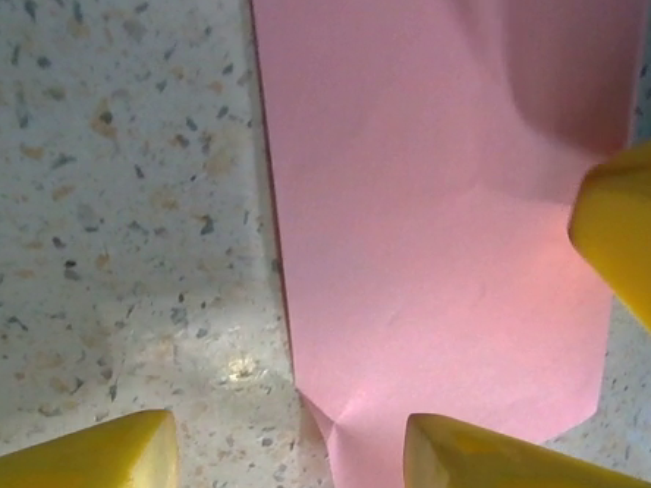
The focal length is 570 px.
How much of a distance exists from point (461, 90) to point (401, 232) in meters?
0.03

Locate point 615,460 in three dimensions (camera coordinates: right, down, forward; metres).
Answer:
(0.101, 0.076, 0.208)

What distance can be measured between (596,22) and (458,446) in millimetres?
107

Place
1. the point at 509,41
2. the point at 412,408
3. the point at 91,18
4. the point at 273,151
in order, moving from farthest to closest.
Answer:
the point at 412,408 → the point at 509,41 → the point at 273,151 → the point at 91,18

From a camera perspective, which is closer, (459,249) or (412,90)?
(412,90)

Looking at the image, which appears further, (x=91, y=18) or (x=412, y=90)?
(x=412, y=90)

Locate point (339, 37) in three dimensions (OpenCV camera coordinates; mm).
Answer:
(2, -38, 104)

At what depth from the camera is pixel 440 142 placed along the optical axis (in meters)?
0.12

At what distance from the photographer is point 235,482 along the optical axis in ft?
0.41

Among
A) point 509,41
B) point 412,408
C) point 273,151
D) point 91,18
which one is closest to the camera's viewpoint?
point 91,18

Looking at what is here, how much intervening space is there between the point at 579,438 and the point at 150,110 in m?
0.17

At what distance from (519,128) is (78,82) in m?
0.10

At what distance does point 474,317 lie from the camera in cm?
14.6

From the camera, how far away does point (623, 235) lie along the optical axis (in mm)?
121

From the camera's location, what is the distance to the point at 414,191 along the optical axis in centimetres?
12.4

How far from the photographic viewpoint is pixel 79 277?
0.304ft

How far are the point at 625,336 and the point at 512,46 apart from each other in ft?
0.35

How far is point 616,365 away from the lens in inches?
7.39

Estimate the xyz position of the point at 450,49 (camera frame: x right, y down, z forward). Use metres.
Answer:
(0.025, -0.040, 0.117)

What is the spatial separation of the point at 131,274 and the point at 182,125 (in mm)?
27

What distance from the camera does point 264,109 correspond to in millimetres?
101

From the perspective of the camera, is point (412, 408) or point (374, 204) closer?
point (374, 204)

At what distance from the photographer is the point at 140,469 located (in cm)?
7.4
